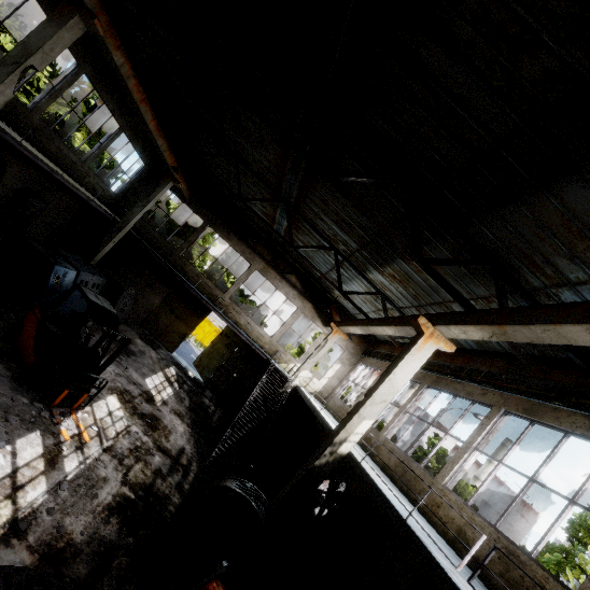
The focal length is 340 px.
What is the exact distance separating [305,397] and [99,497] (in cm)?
1032

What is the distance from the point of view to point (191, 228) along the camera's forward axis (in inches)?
1003

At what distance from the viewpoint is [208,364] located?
73.2 ft

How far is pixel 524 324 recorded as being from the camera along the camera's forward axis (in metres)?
6.03

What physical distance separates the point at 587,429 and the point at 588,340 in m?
3.40

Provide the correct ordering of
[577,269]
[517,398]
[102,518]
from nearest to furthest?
[102,518] → [577,269] → [517,398]

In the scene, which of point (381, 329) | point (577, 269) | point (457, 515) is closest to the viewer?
point (577, 269)

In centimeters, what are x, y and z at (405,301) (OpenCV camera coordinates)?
(439, 32, 1413)

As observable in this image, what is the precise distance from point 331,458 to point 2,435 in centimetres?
692

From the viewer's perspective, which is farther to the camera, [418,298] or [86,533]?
[418,298]

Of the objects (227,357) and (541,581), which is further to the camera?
(227,357)

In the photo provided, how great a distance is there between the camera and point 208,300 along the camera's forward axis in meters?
20.3

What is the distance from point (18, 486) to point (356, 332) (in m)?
13.2

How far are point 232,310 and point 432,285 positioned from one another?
13284mm

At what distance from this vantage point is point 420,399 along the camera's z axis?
13.4 meters

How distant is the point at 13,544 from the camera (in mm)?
4669

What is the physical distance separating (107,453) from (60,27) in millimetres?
10695

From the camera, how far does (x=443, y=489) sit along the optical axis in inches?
351

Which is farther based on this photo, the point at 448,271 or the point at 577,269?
the point at 448,271

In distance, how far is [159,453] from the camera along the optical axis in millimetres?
9997

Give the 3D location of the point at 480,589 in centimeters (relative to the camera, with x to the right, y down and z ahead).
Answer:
(297, 474, 555)

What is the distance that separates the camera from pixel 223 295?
71.0 feet

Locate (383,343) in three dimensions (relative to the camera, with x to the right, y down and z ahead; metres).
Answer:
(5.23, 2.98, 20.81)
